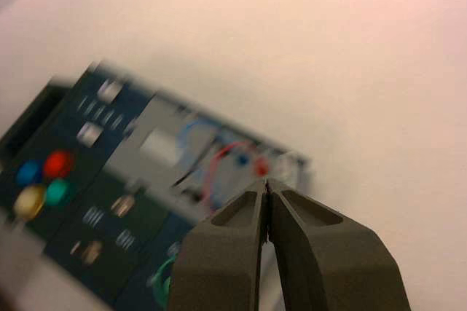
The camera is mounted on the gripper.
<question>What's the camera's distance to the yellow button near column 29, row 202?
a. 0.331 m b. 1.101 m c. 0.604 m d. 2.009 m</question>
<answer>a.</answer>
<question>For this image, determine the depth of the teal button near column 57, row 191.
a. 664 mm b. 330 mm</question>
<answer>b.</answer>
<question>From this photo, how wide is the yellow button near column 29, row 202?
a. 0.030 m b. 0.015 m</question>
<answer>a.</answer>
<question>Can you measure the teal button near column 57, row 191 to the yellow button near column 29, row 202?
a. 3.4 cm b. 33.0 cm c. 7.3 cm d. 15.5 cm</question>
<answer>a.</answer>
